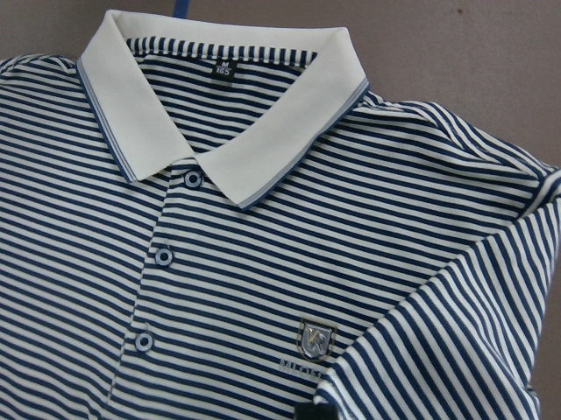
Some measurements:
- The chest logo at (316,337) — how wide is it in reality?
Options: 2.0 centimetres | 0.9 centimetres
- 2.0 centimetres
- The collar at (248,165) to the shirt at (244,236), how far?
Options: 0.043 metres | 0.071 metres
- 0.043 metres
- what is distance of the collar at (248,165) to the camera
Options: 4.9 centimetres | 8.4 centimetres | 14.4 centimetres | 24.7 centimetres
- 24.7 centimetres
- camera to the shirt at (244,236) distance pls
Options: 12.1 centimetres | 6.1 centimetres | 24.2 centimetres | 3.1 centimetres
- 24.2 centimetres
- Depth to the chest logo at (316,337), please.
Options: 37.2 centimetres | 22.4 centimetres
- 22.4 centimetres
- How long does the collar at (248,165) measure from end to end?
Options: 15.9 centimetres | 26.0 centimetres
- 15.9 centimetres
